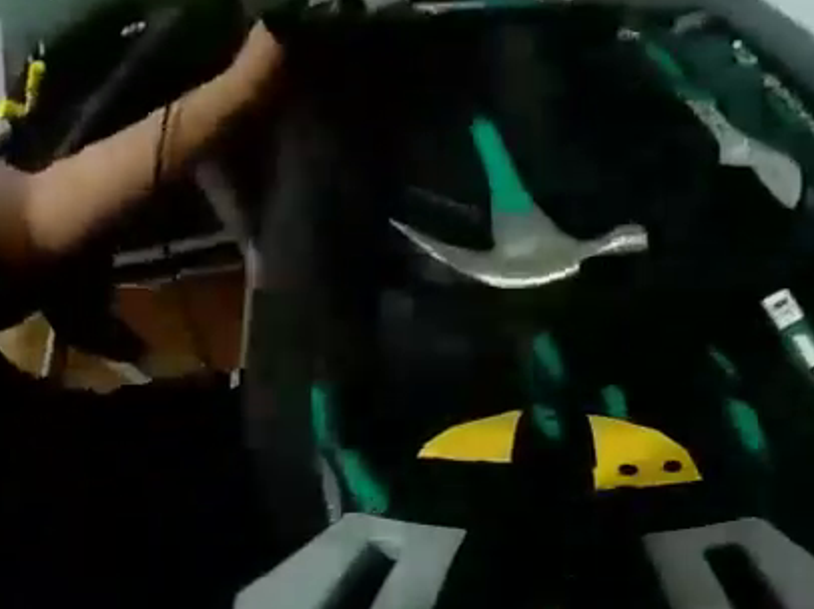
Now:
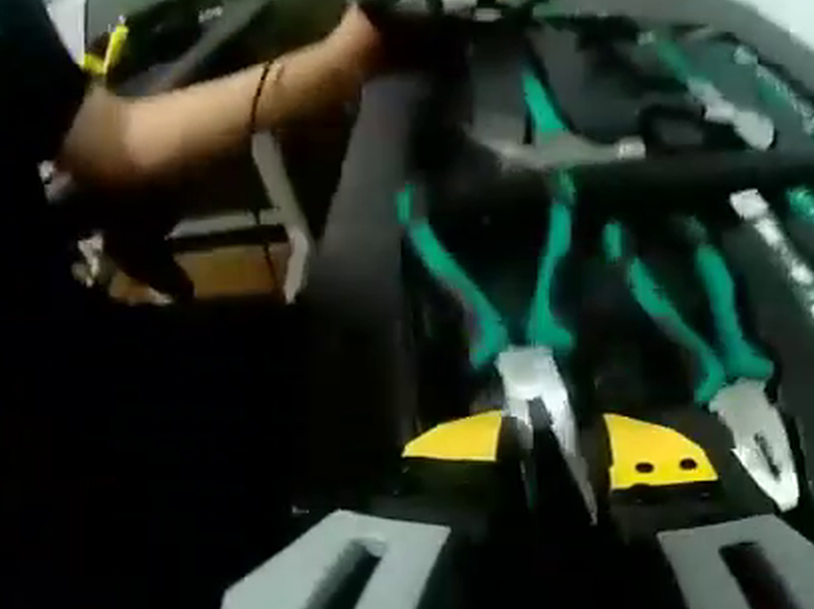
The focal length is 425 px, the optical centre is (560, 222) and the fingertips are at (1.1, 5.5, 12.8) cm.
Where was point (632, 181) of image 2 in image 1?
[641, 302]
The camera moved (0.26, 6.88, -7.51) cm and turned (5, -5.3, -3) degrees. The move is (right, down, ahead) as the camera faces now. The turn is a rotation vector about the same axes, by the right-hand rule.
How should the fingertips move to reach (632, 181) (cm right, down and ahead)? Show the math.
Same point in image 1: (641, 302)
Lens distortion: small
Without the rotation = (641, 302) rotated by (-5, 5.3, 3) degrees = (679, 349)
Shift in y = 349 − 181 = 168 px
Pixels from centre = 349 − 222 = 127 px
Depth = (focal length × move down − pixels from centre × move ahead) ÷ shift = (425 × 6.88 − 127 × (-7.51)) ÷ 168 = (2924 − (-953.77)) ÷ 168 = 3877.77 ÷ 168 = 23.1 cm
Right of the camera = (x − centre x) × depth ÷ focal length = (632 − 560) × 23.1 ÷ 425 = 3.9 cm
Down from the camera = (y − centre y) × depth ÷ focal length = (181 − 222) × 23.1 ÷ 425 = -2.2 cm
From the fingertips = (right, down, depth) − fingertips = (3.9, -2.2, 23.1) − (1.1, 5.5, 12.8) = (2.8, -7.7, 10.3) cm
Between the fingers? no
